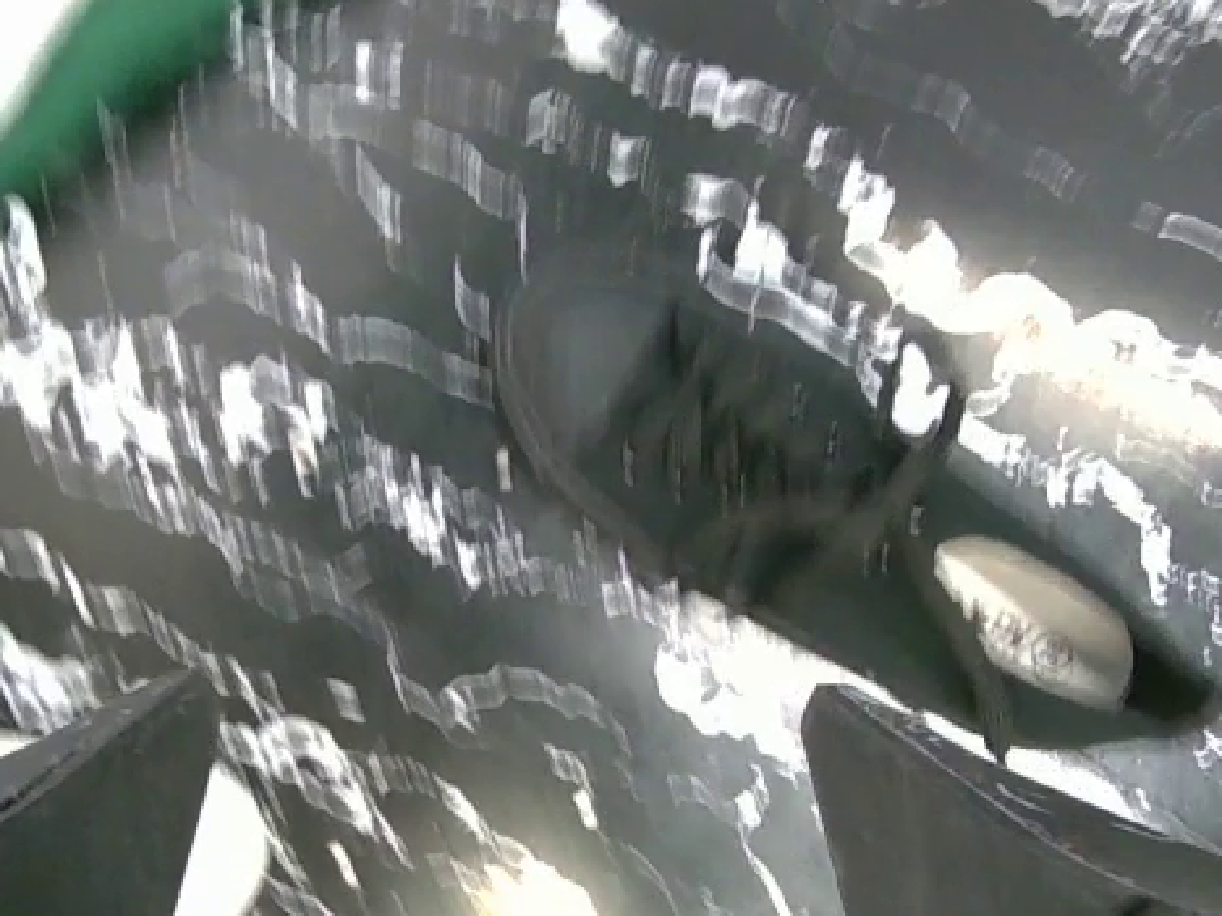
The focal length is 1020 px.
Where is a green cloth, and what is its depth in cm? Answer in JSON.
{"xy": [153, 22], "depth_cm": 38.5}
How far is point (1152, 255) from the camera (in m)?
0.36
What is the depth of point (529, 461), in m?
0.38
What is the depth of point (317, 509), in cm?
38.2
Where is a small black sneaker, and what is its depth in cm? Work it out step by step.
Location: (718, 443)
Edges: (515, 298), (1160, 633)
Size in the image = √((1160 - 515)² + (633 - 298)²) = 727 px
Actual size ≈ 22.5 cm
Depth = focal length · actual size / size in the image = 1020 · 22.5 / 727 = 31.6 cm
